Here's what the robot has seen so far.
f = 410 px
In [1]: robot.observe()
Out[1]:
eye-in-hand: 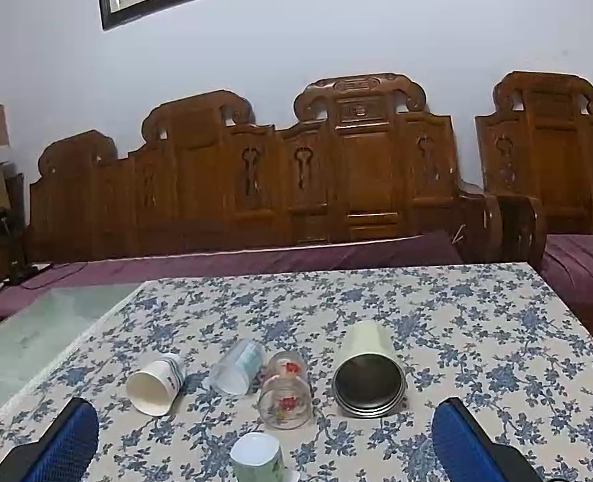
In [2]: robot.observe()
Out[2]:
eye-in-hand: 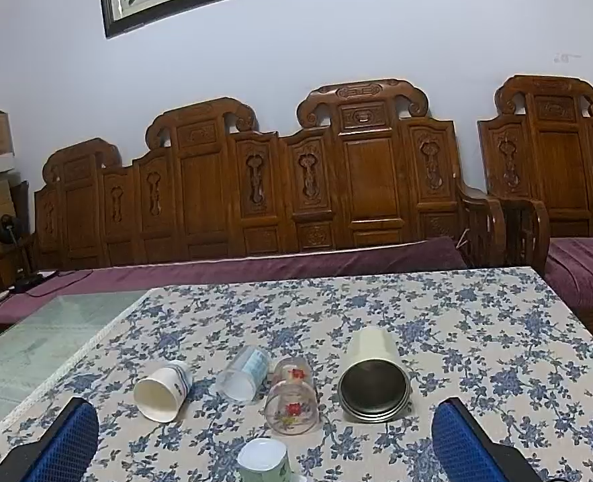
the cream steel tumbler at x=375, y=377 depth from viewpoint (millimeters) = 501
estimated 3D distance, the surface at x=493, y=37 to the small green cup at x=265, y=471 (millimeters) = 1736
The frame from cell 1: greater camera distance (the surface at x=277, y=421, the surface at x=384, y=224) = surface at x=384, y=224
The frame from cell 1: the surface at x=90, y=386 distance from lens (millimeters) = 589
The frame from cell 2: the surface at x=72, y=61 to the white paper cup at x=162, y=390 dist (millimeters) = 1990
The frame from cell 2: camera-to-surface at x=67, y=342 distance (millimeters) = 818
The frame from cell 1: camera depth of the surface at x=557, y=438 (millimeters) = 374
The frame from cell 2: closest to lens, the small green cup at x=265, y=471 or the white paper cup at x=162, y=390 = small green cup
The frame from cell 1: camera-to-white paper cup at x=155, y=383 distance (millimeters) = 508
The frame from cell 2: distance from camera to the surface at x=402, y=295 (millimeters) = 839
